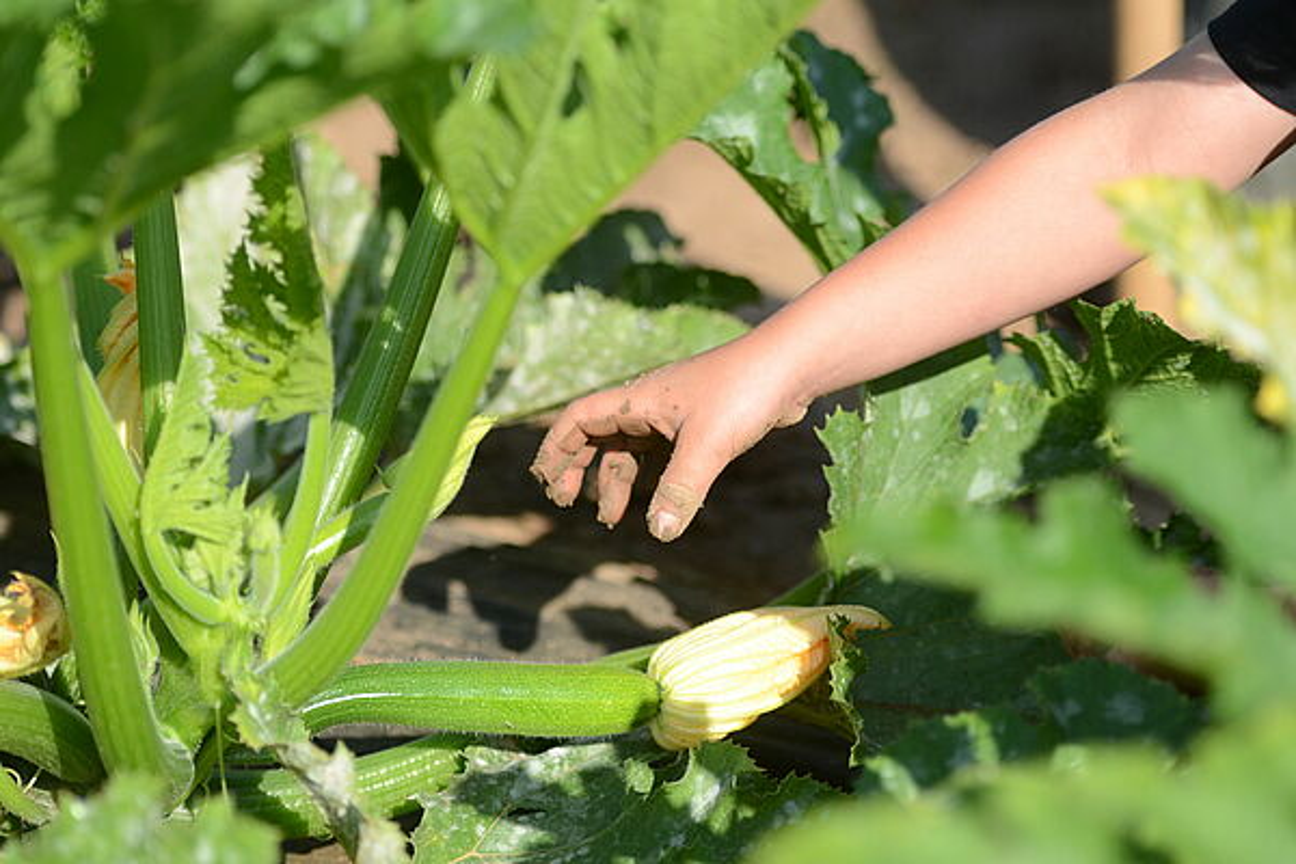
Measure the width of the yellow flower bud @ <741, 668> from the image.
A) 0.045 metres
B) 0.094 metres

A) 0.045 metres

How long would the green zucchini fruit @ <489, 696> be if I held it up to a ruler?
A) 0.144 metres
B) 0.087 metres

A) 0.144 metres

Camera-wise, the small zucchini with flower @ <605, 696> or the thick green stalk @ <85, 543>, which is closer?
A) the thick green stalk
B) the small zucchini with flower

A) the thick green stalk

Not the length, the width: how wide is the thick green stalk @ <85, 543>?

0.019 metres.

Would you mind estimating how wide the green zucchini fruit @ <489, 696> is?
A) 0.093 metres
B) 0.029 metres
C) 0.052 metres

B) 0.029 metres

distance from the large green leaf @ <1011, 415> to the thick green stalk @ <85, 543>?
A) 0.216 metres
B) 0.467 metres

B) 0.467 metres

Need the yellow flower bud @ <741, 668>'s length.
A) 0.379 metres
B) 0.200 metres
C) 0.056 metres
D) 0.106 metres

D) 0.106 metres

